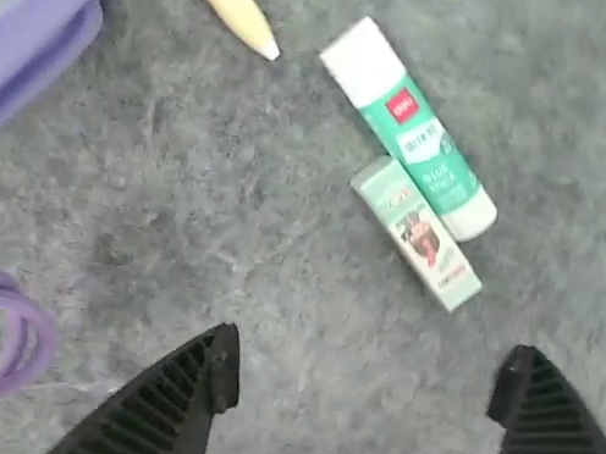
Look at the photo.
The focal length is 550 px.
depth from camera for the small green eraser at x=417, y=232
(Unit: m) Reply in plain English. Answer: The small green eraser at x=417, y=232 appears at a camera distance of 0.190m.
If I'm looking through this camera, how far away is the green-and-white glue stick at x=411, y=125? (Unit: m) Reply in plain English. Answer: The z-distance from the camera to the green-and-white glue stick at x=411, y=125 is 0.181m.
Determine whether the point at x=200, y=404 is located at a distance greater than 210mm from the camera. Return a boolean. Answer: False
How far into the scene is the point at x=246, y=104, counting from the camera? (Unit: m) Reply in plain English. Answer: The point at x=246, y=104 lies at roughly 0.187m from the camera.
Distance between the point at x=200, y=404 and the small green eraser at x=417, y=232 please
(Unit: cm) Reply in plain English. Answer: Between the point at x=200, y=404 and the small green eraser at x=417, y=232, the distance is 10.8cm.
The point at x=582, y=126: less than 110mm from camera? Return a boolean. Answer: False
